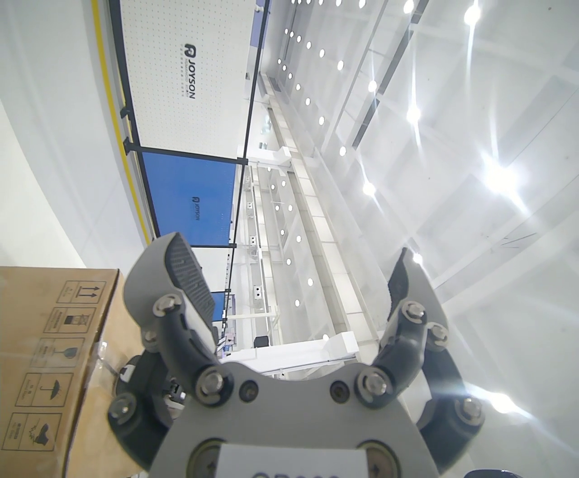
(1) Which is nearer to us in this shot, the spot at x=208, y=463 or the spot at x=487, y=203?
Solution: The spot at x=208, y=463.
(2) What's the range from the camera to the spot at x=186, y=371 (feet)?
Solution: 0.2 ft.
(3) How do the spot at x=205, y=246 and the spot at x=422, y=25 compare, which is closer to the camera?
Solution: The spot at x=205, y=246.
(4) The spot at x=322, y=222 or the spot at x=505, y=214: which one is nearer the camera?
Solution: The spot at x=505, y=214.
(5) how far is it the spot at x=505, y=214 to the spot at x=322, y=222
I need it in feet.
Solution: 14.9 ft.
